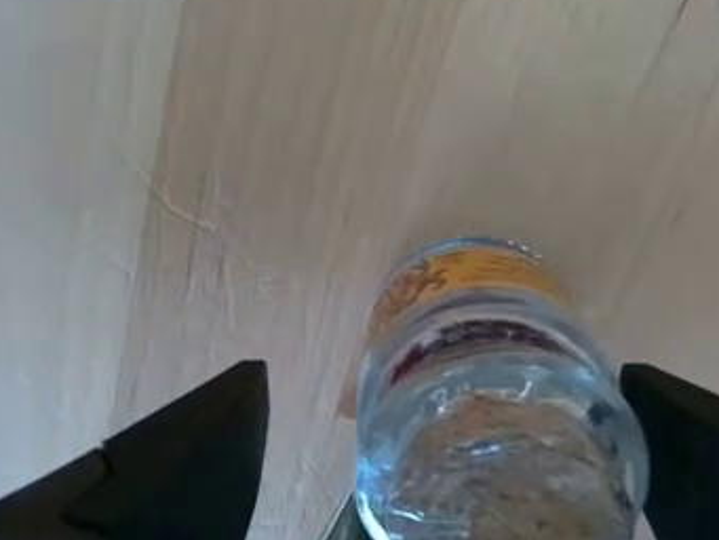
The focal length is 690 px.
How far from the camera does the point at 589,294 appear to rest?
13.2cm

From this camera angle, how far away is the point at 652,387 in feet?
0.307

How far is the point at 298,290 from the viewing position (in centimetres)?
13.6

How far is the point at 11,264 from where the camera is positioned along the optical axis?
0.456ft

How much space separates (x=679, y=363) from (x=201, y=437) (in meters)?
0.101

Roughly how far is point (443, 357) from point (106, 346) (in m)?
0.083

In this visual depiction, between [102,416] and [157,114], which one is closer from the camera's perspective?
[157,114]

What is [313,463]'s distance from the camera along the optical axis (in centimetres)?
15.0

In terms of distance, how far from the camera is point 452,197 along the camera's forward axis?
0.128 m

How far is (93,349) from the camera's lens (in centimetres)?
14.4

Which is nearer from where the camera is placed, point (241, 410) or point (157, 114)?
point (241, 410)

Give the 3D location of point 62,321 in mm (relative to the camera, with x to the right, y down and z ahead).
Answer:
(-61, 11, 143)

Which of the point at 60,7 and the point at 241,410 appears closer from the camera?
the point at 241,410

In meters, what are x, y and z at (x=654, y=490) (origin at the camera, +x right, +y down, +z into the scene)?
(0.041, 0.030, 0.092)

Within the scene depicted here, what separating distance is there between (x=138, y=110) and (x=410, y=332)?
66 mm

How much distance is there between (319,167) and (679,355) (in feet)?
0.266

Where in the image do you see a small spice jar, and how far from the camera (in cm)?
(496, 437), 7.9 cm

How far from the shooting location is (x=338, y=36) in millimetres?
120
